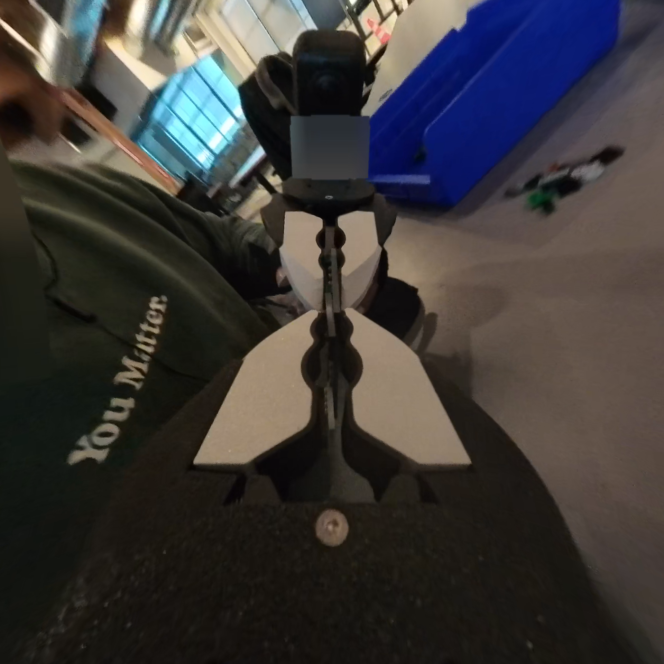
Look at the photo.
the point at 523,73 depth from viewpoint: 29.9 cm
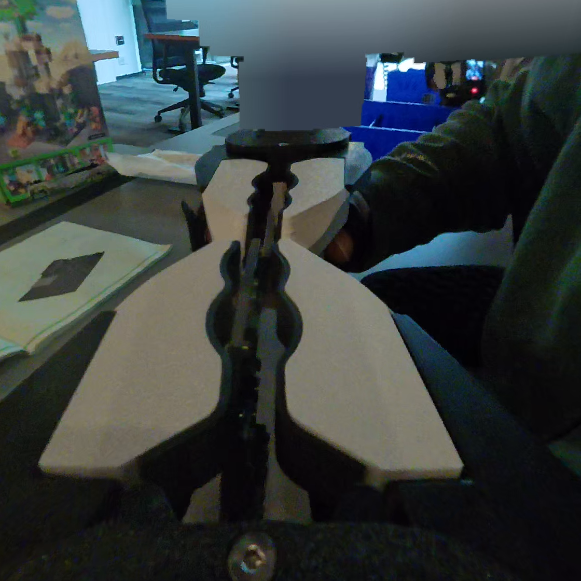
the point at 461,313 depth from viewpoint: 37.4 cm
